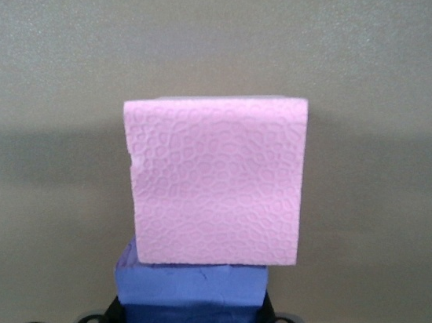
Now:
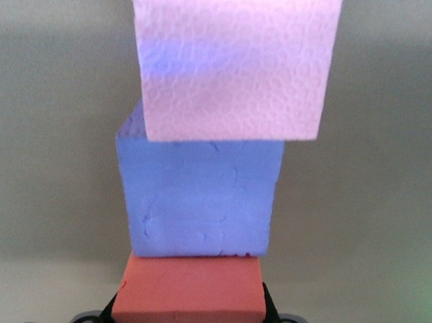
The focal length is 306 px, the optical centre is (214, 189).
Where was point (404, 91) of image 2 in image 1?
[394, 206]
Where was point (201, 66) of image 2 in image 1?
[185, 202]
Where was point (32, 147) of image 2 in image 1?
[48, 249]
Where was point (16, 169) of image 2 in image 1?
[31, 268]
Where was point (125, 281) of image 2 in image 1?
moved
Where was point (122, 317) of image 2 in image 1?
moved
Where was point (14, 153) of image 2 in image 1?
[32, 254]
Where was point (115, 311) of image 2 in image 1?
on the gripper
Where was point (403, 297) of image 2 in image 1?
out of view
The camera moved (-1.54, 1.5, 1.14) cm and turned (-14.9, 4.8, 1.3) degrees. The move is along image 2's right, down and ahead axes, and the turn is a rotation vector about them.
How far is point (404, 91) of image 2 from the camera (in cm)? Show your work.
In image 1: (394, 206)
Lens distortion: small
Without the rotation = (394, 206) rotated by (14.9, -4.8, -1.3) degrees = (364, 123)
Shift in x = 364 - 404 = -40 px
Pixels from centre = 364 - 214 = 150 px
Depth = (focal length * move right - pixels from centre * move ahead) / shift = (306 * (-1.54) - 150 * 1.14) / (-40) = (-471.24 - 171) / (-40) = -642.24 / (-40) = 16.1 cm
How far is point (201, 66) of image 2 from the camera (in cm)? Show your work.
In image 1: (185, 202)
Lens distortion: small
Without the rotation = (185, 202) rotated by (14.9, -4.8, -1.3) degrees = (157, 122)
Shift in y = 122 - 66 = 56 px
Pixels from centre = 122 - 189 = -67 px
Depth = (focal length * move down - pixels from centre * move ahead) / shift = (306 * 1.5 - (-67) * 1.14) / 56 = (459 - (-76.38)) / 56 = 535.38 / 56 = 9.6 cm
